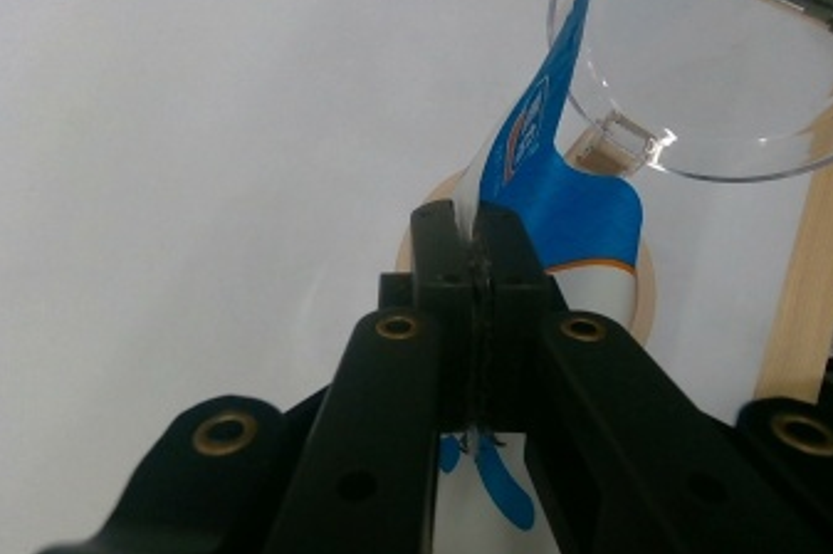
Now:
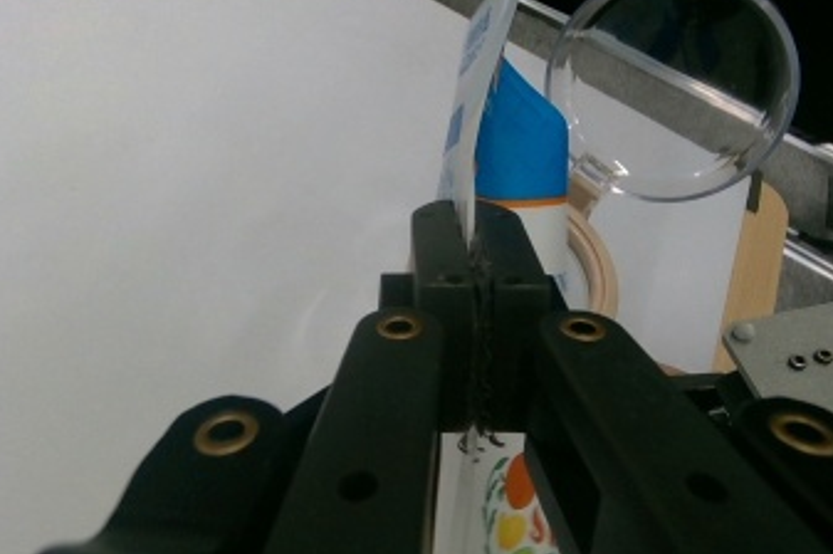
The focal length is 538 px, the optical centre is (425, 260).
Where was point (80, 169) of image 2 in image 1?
[35, 163]
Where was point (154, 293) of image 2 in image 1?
[141, 297]
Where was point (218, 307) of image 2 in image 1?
[211, 305]
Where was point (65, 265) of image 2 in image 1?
[43, 279]
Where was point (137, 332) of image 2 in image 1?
[131, 344]
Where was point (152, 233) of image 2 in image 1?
[126, 229]
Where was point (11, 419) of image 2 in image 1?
[26, 449]
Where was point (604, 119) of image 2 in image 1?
[635, 68]
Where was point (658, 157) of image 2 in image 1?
[712, 116]
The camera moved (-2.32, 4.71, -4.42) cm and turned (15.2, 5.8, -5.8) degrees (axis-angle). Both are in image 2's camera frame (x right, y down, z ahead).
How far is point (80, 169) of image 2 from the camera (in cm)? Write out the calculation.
Match in image 1: (35, 163)
Lens distortion: small
Without the rotation = (35, 163) rotated by (-15.2, -5.8, 5.8) degrees = (-39, 261)
Shift in x = -39 − 80 = -119 px
Pixels from centre = -39 − 425 = -464 px
Depth = (focal length × move right − pixels from centre × move ahead) / shift = (538 × (-2.32) − (-464) × (-4.42)) / (-119) = (-1248.16 − 2050.88) / (-119) = -3299.04 / (-119) = 27.7 cm
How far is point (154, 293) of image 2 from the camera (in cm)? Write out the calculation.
Match in image 1: (141, 297)
Lens distortion: small
Without the rotation = (141, 297) rotated by (-15.2, -5.8, 5.8) degrees = (40, 418)
Shift in y = 418 − 293 = 125 px
Pixels from centre = 418 − 260 = 158 px
Depth = (focal length × move down − pixels from centre × move ahead) / shift = (538 × 4.71 − 158 × (-4.42)) / 125 = (2533.98 − (-698.36)) / 125 = 3232.34 / 125 = 25.9 cm
